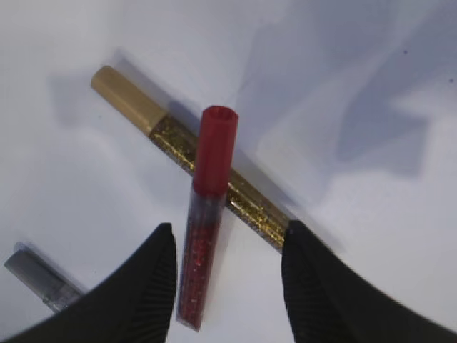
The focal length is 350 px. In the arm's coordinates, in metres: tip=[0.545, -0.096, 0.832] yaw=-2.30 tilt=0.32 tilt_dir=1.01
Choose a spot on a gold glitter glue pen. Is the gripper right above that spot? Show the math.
Gold glitter glue pen: at (186, 146)
Going straight down, the gripper lands at: (247, 187)
Gap right in the image ≈ -0.026 m
Gap up in the image ≈ 0.016 m
Image right, in the arm's axes = (cos(yaw), sin(yaw)) = (cos(-2.30), sin(-2.30)) = (-0.666, -0.746)
Image up, in the arm's axes = (-sin(yaw), cos(yaw)) = (0.746, -0.666)
Move = gap right × image right + gap up × image up = -0.026 × (-0.666, -0.746) + 0.016 × (0.746, -0.666) = (0.029, 0.009) m
Goal = tip + move = (0.545, -0.096) + (0.029, 0.009) = (0.574, -0.087) m
Length of the move = √(0.029² + 0.009²) = 0.030 m
Lined up (within 0.02 m)? 0.030 ≥ 0.02, so no
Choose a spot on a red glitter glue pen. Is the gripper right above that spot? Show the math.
Red glitter glue pen: at (205, 214)
Going straight down, the gripper lands at: (247, 187)
Gap right in the image ≈ -0.014 m
Gap up in the image ≈ -0.007 m
Image right, in the arm's axes = (cos(yaw), sin(yaw)) = (cos(-2.30), sin(-2.30)) = (-0.666, -0.746)
Image up, in the arm's axes = (-sin(yaw), cos(yaw)) = (0.746, -0.666)
Move = gap right × image right + gap up × image up = -0.014 × (-0.666, -0.746) + (-0.007) × (0.746, -0.666) = (0.004, 0.015) m
Goal = tip + move = (0.545, -0.096) + (0.004, 0.015) = (0.549, -0.081) m
Length of the move = √(0.004² + 0.015²) = 0.016 m
Lined up (within 0.02 m)? 0.016 < 0.02, so yes
